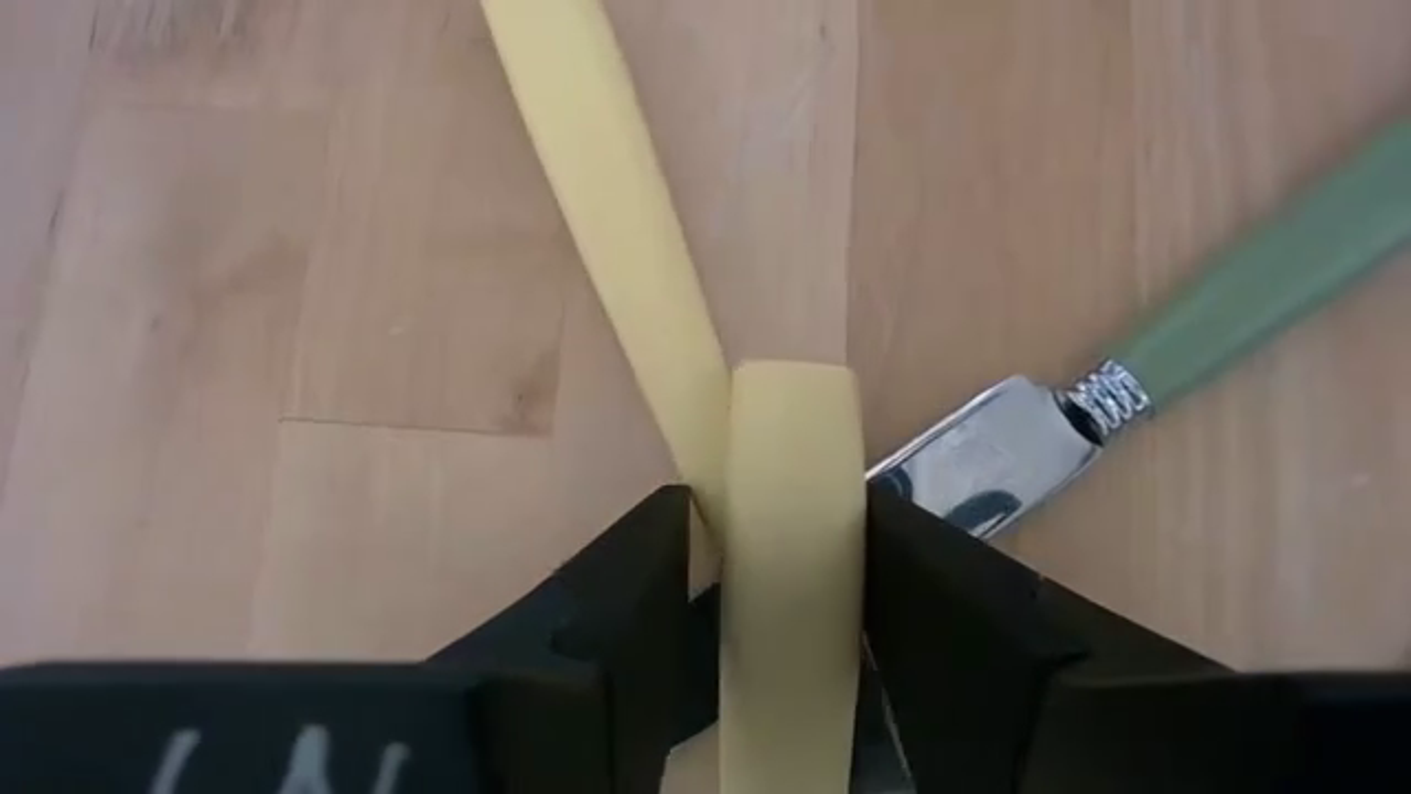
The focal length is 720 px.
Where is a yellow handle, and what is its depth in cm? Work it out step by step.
Pixel: (788, 508)
Endpoints: (723, 576), (862, 579)
Span in the image = √((862 - 723)² + (579 - 576)²) = 139 px
Real span ≈ 1.8 cm
Distance = focal length × real span / span in the image = 720 × 1.8 / 139 = 9.3 cm
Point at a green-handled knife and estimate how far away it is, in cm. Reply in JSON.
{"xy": [1257, 287], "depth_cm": 10.5}
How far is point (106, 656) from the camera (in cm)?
11.1
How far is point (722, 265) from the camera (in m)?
0.115
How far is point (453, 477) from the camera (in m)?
0.112
